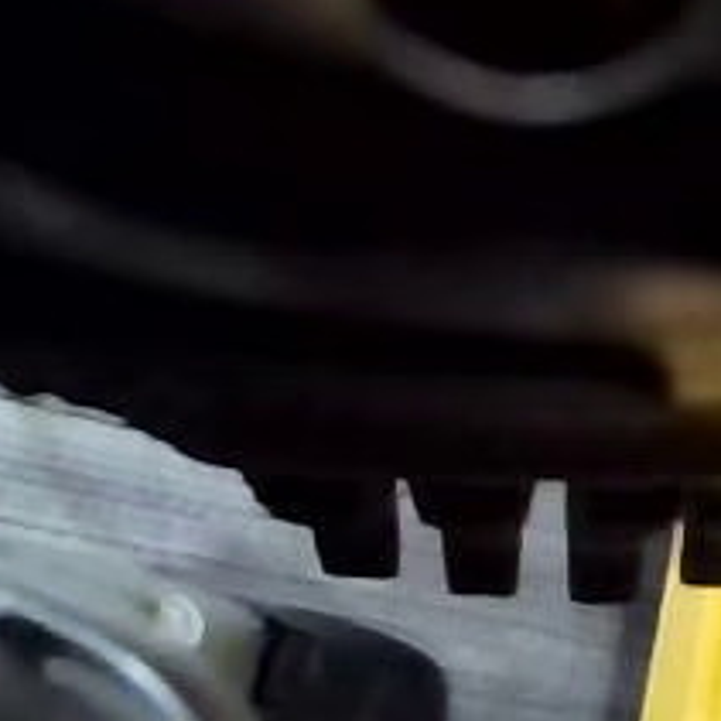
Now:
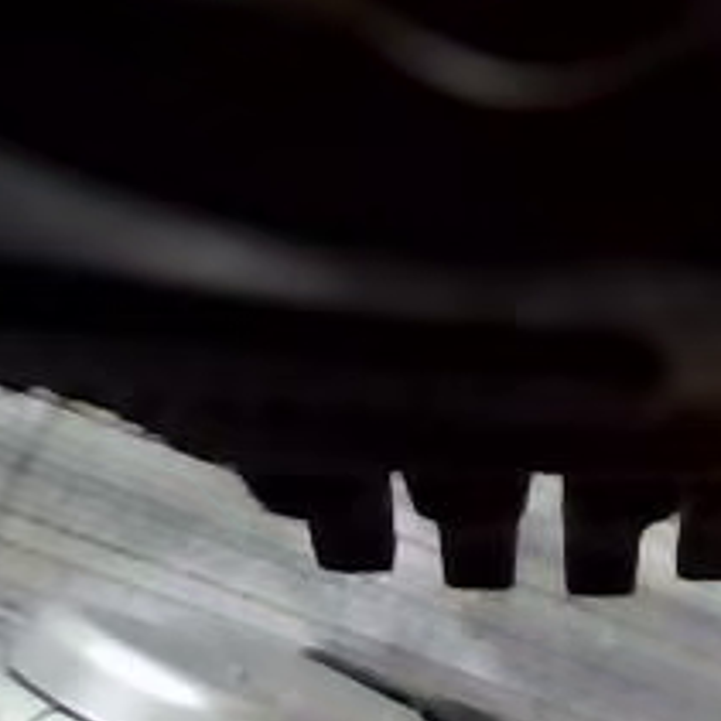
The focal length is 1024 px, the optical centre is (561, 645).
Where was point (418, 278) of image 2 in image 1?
on the gripper
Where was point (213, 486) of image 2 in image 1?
out of view
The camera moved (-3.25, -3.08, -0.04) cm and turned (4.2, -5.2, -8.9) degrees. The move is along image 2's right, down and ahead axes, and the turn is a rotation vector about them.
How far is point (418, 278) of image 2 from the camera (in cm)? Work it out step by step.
In image 1: it moves with the camera, so can't triangulate
Depth by eye: about 5.0 cm
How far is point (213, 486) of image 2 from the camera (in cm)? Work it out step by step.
In image 1: out of view, so can't triangulate
Depth by eye: about 56.4 cm
